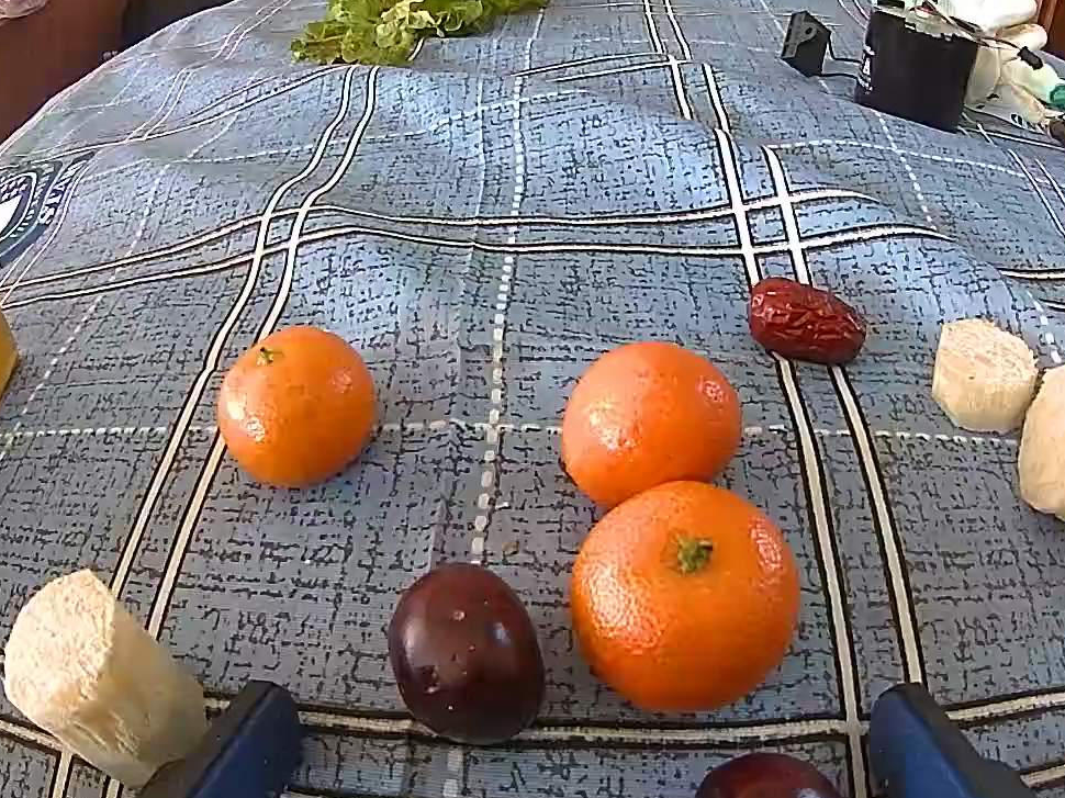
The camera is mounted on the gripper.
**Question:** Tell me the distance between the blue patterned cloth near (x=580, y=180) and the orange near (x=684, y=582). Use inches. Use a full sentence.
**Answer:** The estimated distance from the orange near (x=684, y=582) to the blue patterned cloth near (x=580, y=180) is 6.4 in.

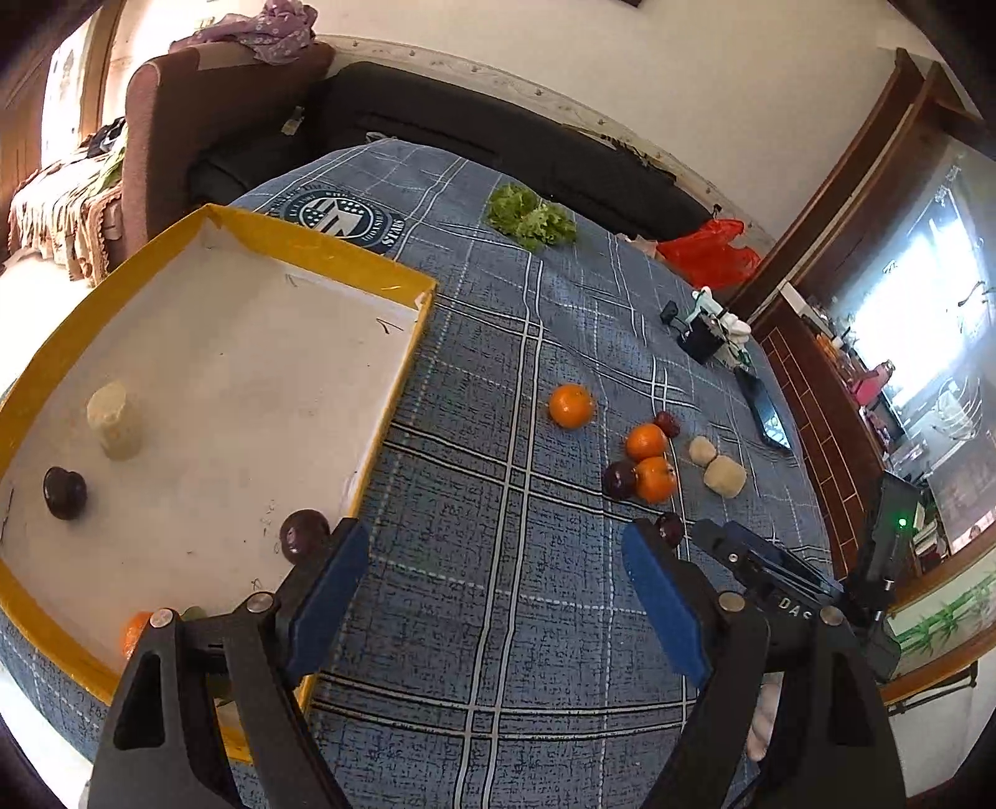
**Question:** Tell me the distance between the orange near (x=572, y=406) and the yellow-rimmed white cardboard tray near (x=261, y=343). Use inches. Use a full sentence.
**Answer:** The estimated distance from the yellow-rimmed white cardboard tray near (x=261, y=343) to the orange near (x=572, y=406) is 9.0 in.

